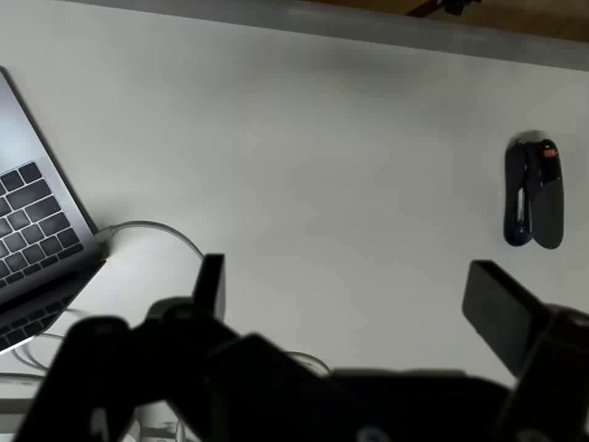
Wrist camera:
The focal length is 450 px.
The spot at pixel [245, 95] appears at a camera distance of 0.476 m.
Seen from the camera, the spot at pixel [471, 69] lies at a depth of 0.534 m.
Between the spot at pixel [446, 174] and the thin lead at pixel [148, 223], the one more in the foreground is the thin lead at pixel [148, 223].
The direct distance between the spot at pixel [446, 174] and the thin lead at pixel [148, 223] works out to 0.354 m.
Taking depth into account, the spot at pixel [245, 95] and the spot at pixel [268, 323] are 0.265 m apart.
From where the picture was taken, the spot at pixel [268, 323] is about 0.539 m away.
